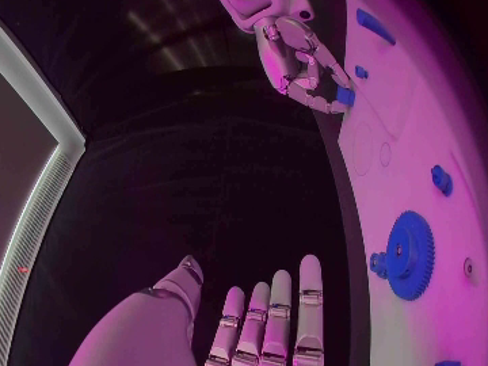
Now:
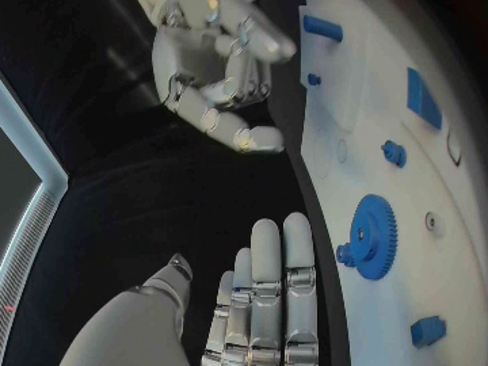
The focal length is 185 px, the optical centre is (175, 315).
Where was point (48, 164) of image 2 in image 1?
[64, 126]
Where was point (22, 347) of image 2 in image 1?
[35, 310]
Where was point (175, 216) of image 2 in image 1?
[197, 186]
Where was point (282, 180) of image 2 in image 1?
[311, 163]
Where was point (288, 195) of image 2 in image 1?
[316, 180]
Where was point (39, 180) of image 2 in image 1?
[56, 143]
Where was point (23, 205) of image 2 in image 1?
[39, 167]
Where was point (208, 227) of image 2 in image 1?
[231, 201]
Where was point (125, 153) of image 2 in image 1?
[146, 117]
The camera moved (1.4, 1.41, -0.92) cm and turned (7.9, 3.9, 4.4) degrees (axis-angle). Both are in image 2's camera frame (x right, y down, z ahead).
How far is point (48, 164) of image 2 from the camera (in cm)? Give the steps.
In image 1: (64, 126)
Lens distortion: too large to triangulate
Estimated depth ≈ 118.1 cm
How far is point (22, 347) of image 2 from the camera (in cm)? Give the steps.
In image 1: (35, 310)
Lens distortion: too large to triangulate
Estimated depth ≈ 82.6 cm
